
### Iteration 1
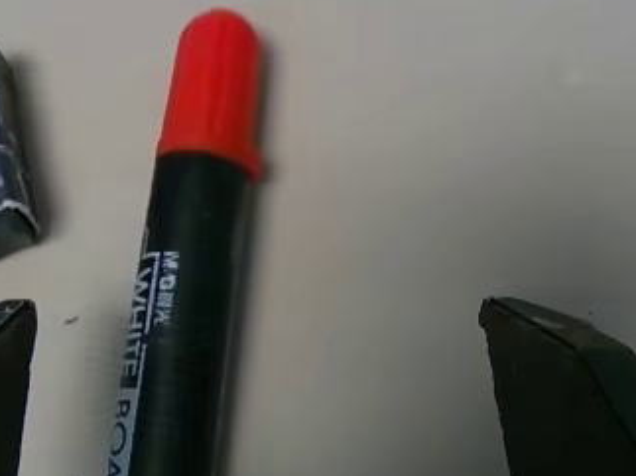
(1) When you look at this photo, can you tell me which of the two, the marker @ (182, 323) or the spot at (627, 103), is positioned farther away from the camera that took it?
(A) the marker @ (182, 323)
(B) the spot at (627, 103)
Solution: (B) the spot at (627, 103)

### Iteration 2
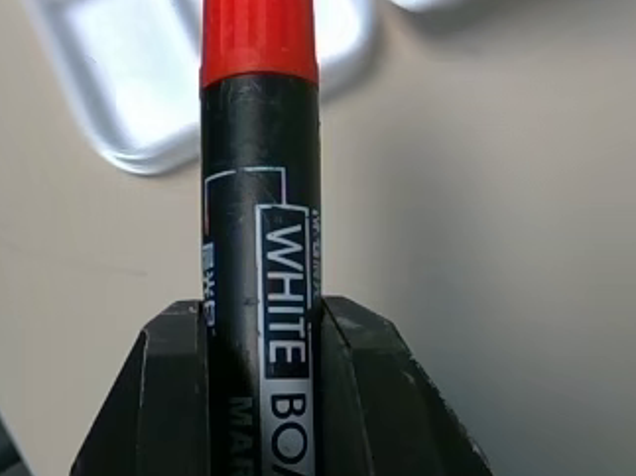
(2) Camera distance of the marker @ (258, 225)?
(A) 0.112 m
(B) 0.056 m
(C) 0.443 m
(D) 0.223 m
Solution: (A) 0.112 m

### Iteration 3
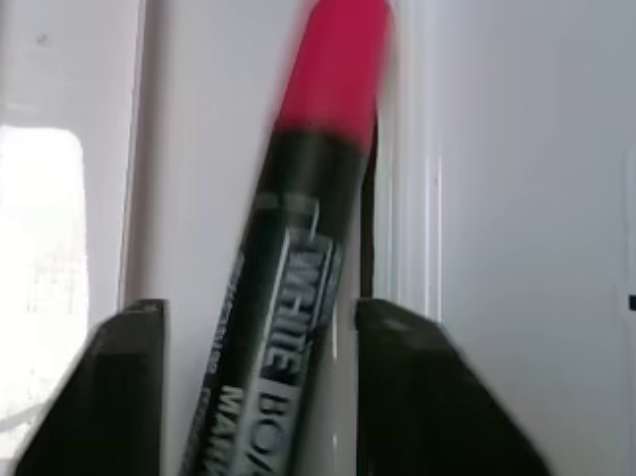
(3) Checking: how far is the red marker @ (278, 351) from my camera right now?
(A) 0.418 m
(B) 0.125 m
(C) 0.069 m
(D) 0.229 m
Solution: (B) 0.125 m
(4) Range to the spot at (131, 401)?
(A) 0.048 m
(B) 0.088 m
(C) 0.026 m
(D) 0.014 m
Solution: (B) 0.088 m
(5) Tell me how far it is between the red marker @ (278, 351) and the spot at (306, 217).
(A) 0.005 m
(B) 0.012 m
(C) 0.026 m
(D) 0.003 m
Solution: (C) 0.026 m
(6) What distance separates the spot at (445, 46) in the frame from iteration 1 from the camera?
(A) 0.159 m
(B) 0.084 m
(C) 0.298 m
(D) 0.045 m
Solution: (A) 0.159 m
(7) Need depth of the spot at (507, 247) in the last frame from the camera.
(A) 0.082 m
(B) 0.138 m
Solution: (B) 0.138 m
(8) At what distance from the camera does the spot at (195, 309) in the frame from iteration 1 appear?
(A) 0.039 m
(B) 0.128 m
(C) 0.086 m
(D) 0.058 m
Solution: (B) 0.128 m
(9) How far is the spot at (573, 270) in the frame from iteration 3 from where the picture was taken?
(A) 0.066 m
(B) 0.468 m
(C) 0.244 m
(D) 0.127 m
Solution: (D) 0.127 m
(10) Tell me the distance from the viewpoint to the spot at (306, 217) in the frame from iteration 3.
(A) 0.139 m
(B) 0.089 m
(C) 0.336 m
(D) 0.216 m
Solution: (A) 0.139 m
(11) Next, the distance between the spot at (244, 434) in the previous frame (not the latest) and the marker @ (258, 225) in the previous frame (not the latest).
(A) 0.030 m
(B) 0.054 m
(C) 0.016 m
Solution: (A) 0.030 m
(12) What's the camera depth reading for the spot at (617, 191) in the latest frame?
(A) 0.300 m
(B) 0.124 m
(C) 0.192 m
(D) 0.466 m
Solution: (B) 0.124 m
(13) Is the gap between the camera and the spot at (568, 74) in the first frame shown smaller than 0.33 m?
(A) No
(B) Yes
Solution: (B) Yes
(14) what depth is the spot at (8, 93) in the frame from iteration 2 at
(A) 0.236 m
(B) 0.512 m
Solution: (A) 0.236 m
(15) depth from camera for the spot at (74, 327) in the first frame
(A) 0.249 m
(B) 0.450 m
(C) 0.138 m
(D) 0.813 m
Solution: (C) 0.138 m
